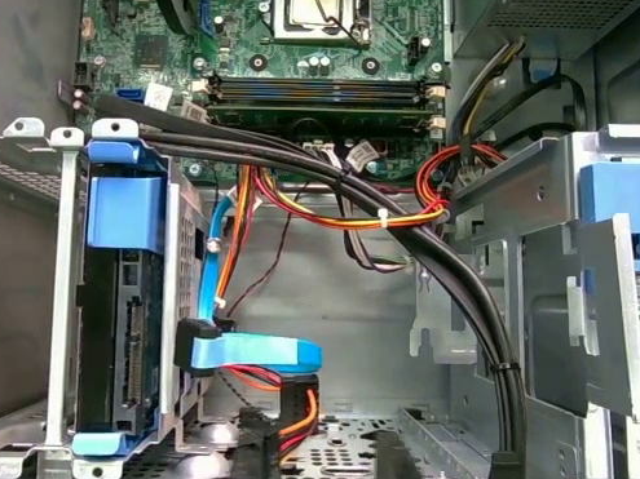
Estimate how far from the lens the drive cage near column 14, row 147 is. -> 19.3 cm
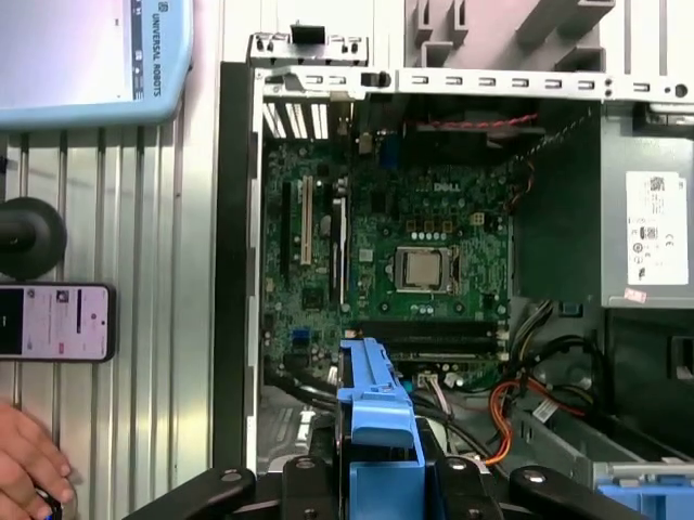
Estimate how far from the lens the surface at column 642, row 230 is. -> 29.2 cm
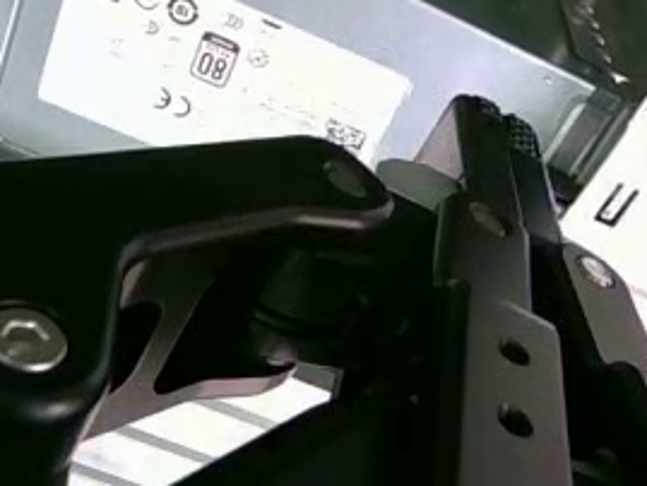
Estimate how far from the lens the surface at column 179, row 388 is. -> 11.0 cm
